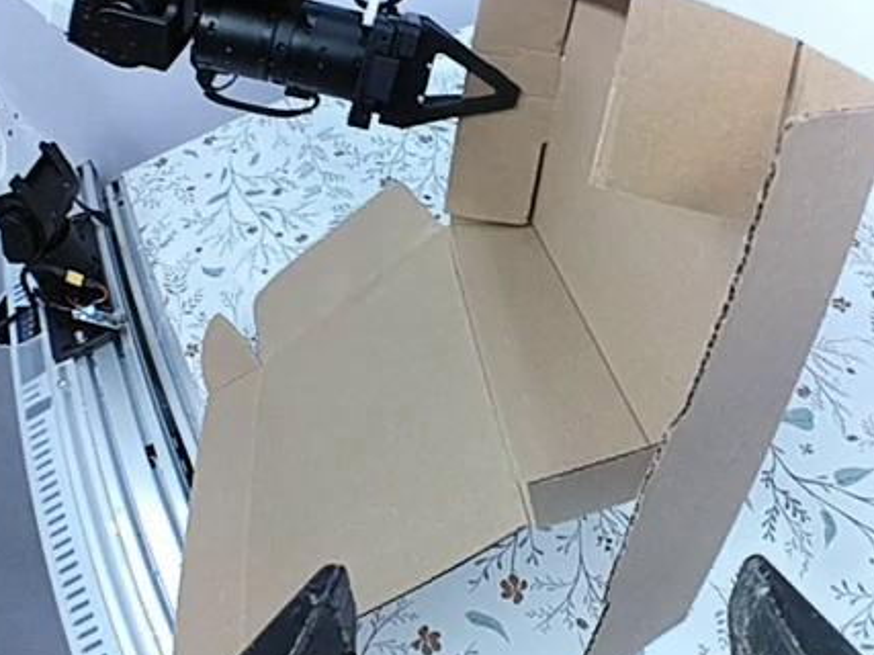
The distance separating the box near <582, 348> from the fingertips is 27.2 centimeters.
